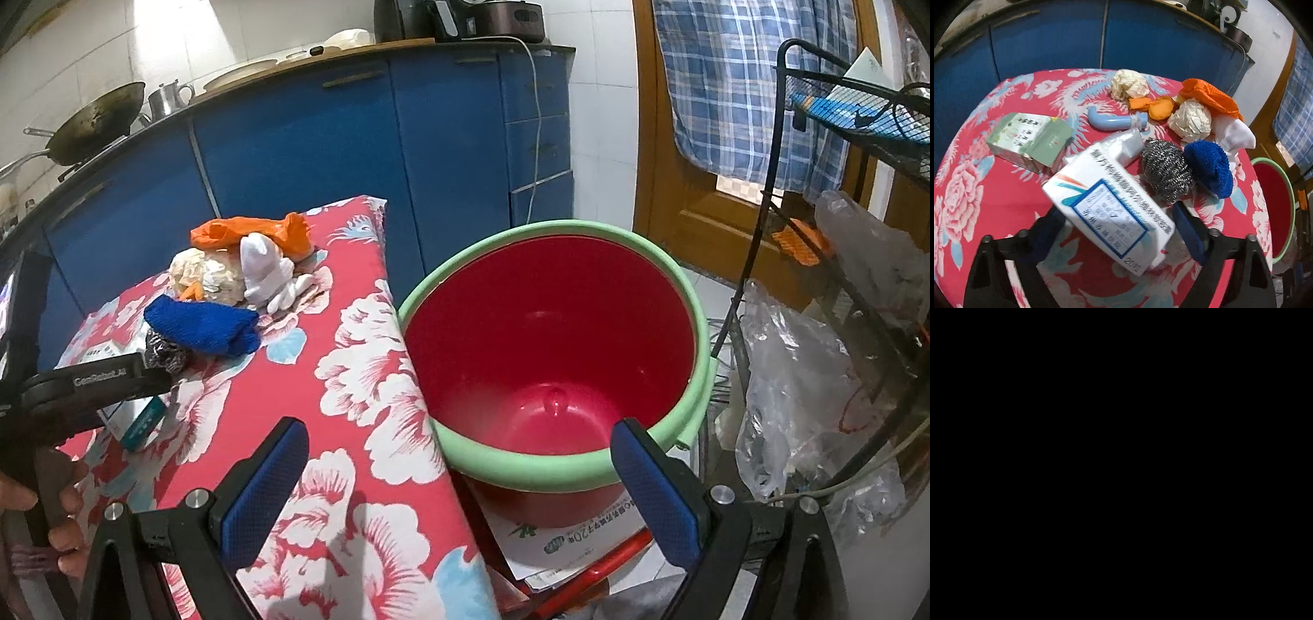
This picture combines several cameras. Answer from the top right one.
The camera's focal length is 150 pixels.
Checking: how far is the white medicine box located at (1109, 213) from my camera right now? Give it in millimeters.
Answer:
85
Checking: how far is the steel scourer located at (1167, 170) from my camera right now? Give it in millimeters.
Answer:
108
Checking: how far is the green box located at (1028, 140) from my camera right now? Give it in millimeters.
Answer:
125
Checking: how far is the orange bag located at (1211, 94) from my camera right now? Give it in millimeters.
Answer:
127
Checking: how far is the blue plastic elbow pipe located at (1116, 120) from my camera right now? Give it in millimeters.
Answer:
164
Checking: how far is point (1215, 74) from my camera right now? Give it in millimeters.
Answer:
668
